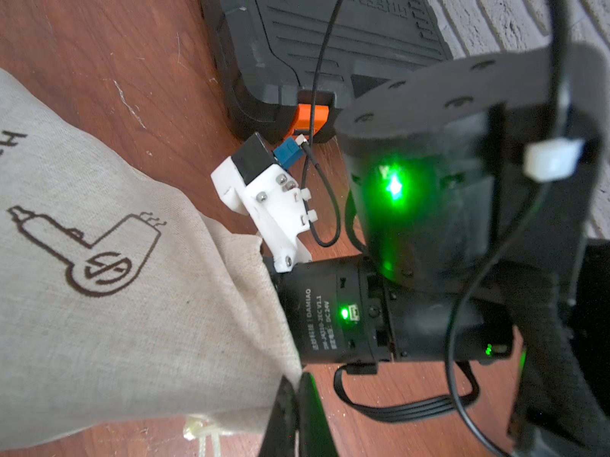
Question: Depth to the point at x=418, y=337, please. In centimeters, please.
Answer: approx. 11 cm

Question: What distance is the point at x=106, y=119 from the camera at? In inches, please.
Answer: approx. 9 in

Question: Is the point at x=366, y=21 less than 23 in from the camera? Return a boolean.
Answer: true

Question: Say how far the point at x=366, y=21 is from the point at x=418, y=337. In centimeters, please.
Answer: approx. 37 cm

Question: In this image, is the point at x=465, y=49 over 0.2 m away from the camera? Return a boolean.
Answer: true

